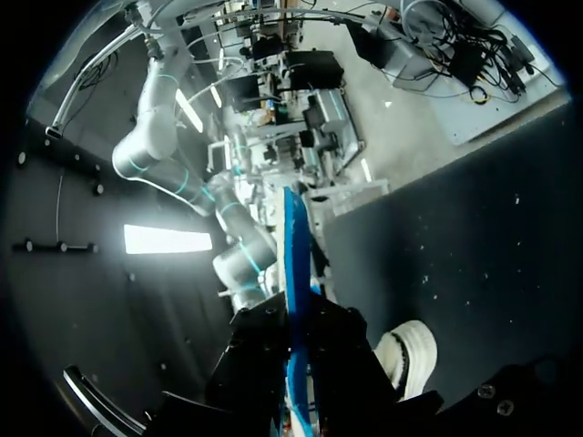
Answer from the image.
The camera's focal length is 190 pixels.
How far is the shoe at pixel (407, 350) located from the spot at (436, 323)? Roughly is fine. Say it as you would aloud. Answer: Five centimetres.
I want to know how far the spot at (425, 194) is from the camera. Roughly is fine. Say it as you would aloud. Answer: Sixteen centimetres.
Seen from the camera, which is farther off, the shoe at pixel (407, 350) or the spot at (306, 177)? Answer: The spot at (306, 177).
Roughly how far is the spot at (337, 230) from the spot at (358, 89) in the actual scene? Roughly is fine. Say it as you would aloud. Answer: One hundred fifty-two centimetres.
Depth ordering question: the spot at (436, 323) in front of the spot at (199, 299) relative to the camera? Answer: Yes.
Check whether the distance from the camera to the spot at (217, 136) exceeds 320 centimetres. Answer: Yes.
